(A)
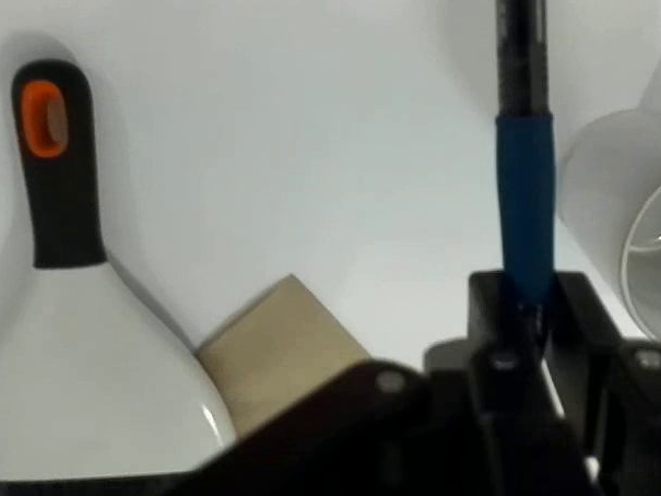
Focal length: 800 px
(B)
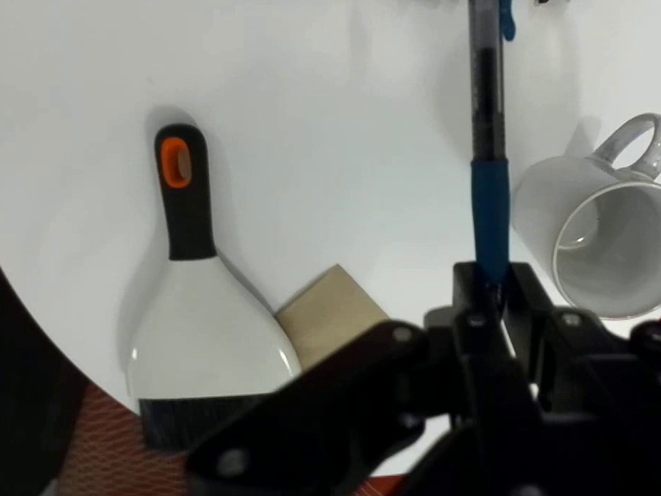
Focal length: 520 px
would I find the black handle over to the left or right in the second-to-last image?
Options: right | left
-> left
